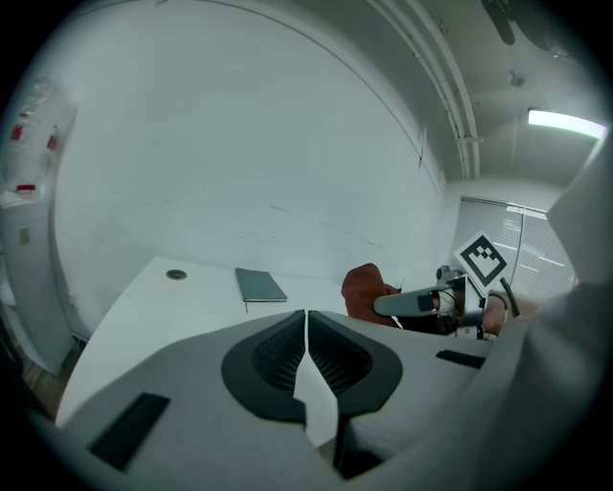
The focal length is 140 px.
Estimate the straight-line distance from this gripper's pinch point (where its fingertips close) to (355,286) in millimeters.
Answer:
126

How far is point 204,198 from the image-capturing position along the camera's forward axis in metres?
0.49

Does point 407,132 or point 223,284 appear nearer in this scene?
point 223,284

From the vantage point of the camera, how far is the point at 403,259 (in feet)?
4.81

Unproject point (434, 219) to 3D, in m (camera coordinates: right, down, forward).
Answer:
(2.026, -0.405, 1.856)

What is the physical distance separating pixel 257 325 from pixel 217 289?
444 mm

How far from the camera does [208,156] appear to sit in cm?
45.2

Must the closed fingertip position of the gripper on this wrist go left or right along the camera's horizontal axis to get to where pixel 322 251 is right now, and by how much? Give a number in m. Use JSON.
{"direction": "right", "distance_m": 0.080}

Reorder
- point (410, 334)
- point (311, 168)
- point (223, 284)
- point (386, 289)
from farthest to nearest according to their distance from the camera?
point (311, 168) → point (223, 284) → point (386, 289) → point (410, 334)

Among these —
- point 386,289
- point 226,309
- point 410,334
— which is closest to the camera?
point 410,334

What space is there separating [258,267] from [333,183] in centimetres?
59.9

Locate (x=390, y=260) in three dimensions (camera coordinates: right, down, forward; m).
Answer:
(0.807, 0.154, 1.290)

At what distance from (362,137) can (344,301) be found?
101.6cm

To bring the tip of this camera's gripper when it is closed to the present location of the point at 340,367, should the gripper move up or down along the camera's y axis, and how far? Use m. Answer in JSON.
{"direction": "down", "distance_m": 0.021}

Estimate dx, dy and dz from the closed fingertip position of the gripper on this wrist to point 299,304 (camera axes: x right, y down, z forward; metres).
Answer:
(-0.038, 0.172, 0.408)

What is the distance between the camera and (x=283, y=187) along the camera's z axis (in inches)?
25.12

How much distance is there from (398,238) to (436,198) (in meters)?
1.38

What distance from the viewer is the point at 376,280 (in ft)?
0.67

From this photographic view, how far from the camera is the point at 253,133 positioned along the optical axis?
0.51m

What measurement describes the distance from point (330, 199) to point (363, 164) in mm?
374

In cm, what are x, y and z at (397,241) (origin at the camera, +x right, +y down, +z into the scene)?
(87.7, -3.2, 128.4)

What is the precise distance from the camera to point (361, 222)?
95.2cm

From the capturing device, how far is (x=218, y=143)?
45.6 centimetres

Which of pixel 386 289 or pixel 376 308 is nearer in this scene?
pixel 376 308

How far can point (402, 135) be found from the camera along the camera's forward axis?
40.68 inches

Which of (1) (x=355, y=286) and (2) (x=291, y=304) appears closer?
(1) (x=355, y=286)

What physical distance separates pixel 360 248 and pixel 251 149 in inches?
35.52
